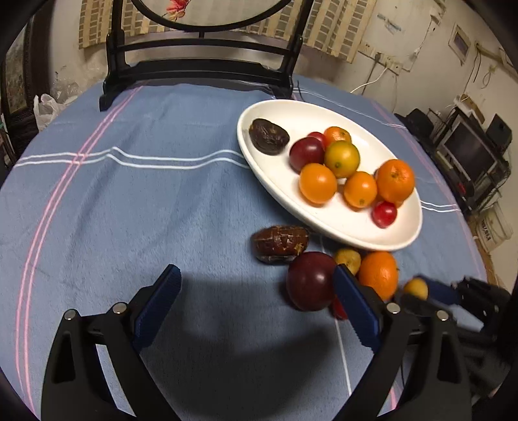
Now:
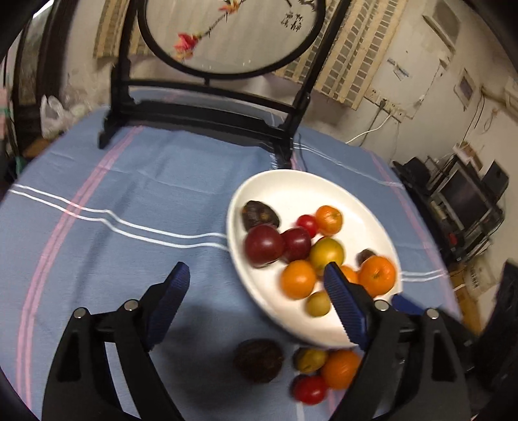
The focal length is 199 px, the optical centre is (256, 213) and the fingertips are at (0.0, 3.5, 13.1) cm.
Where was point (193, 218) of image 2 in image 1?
[201, 144]
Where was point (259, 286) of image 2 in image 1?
[277, 183]
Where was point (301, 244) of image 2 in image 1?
[314, 151]
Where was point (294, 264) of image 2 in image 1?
[311, 166]
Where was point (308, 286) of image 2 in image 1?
[329, 187]
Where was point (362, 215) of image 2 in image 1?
[370, 140]
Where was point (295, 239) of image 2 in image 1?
[308, 146]
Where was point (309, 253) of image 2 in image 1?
[323, 158]
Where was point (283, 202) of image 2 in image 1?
[290, 127]
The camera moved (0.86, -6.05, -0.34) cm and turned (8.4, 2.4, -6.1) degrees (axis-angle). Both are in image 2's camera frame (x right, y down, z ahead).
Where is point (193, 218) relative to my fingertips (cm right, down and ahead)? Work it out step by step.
Match in image 1: (201, 144)
Lens distortion: too large to triangulate
Depth by eye ≈ 22.7 cm
Right of the camera ≈ -7.5 cm
Down from the camera ≈ 0.6 cm
Offset = (right, down, depth) − fingertips = (-7.5, 0.6, 22.7) − (0.0, 3.5, 13.1) = (-7.5, -2.9, 9.6) cm
Would the fingertips close on that exact spot? no
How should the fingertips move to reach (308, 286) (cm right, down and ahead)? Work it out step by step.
Match in image 1: (329, 187)
Lens distortion: too large to triangulate
Depth by eye ≈ 17.3 cm
Right of the camera ≈ 4.9 cm
Down from the camera ≈ 6.9 cm
Offset = (right, down, depth) − fingertips = (4.9, 6.9, 17.3) − (0.0, 3.5, 13.1) = (4.9, 3.4, 4.2) cm
Would the fingertips close on that exact spot? no
